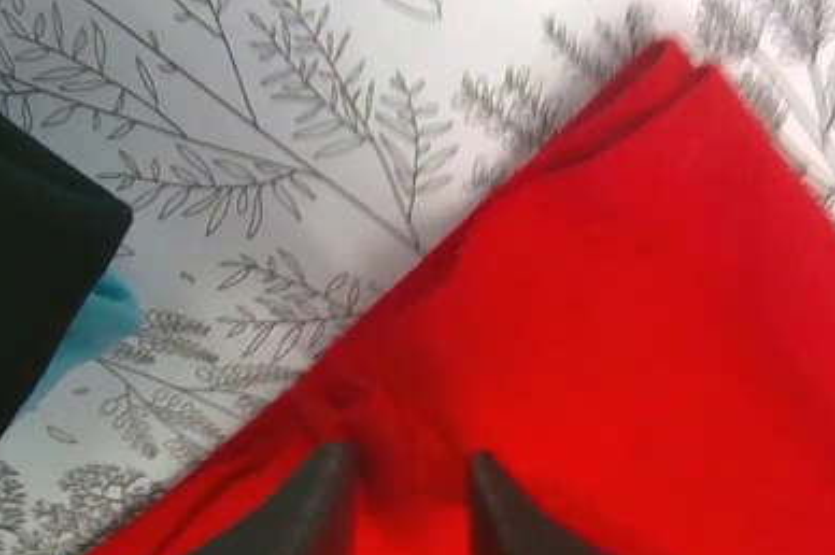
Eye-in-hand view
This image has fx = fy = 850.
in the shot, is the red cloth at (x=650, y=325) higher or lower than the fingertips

The red cloth at (x=650, y=325) is higher in the shot.

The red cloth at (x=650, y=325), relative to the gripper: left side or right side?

Right, no doubt.

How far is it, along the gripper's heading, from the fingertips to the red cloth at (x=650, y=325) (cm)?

Still 4.4 cm.

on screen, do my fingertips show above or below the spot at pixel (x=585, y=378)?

The fingertips appear below the spot at pixel (x=585, y=378) in the frame.

